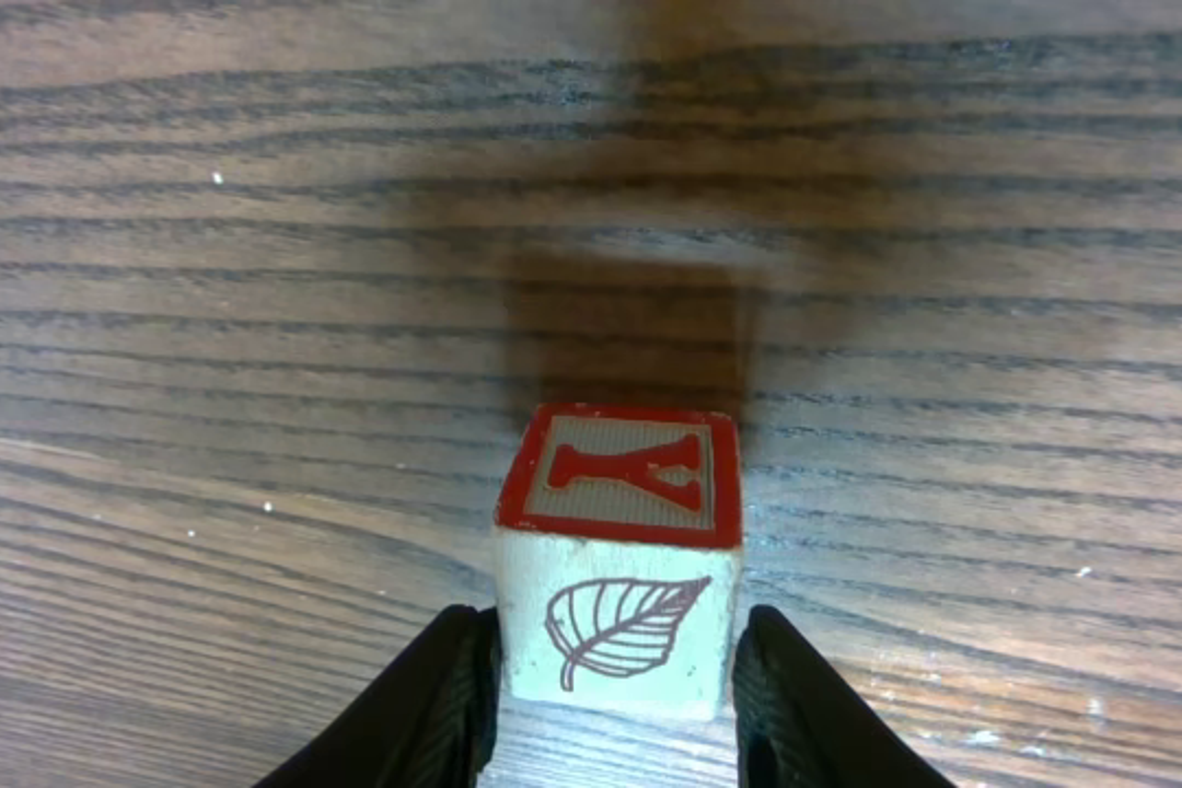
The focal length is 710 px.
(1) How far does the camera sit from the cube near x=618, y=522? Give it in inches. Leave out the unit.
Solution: 3.3
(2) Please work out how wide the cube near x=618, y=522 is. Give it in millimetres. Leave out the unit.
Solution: 29
